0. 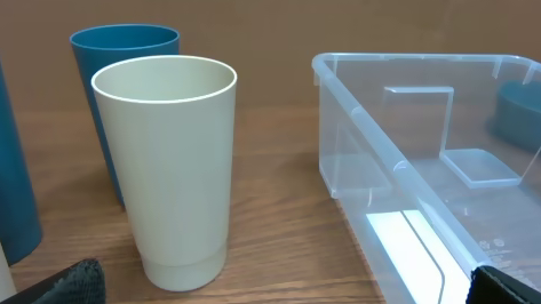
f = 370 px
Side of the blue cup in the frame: left.
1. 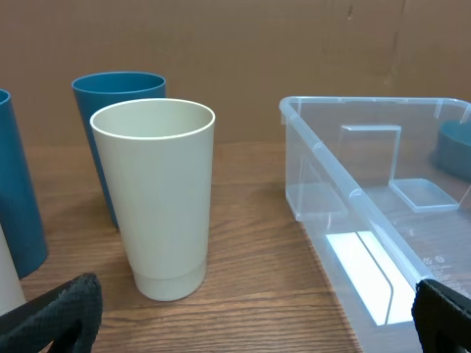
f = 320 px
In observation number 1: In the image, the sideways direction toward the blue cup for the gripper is left.
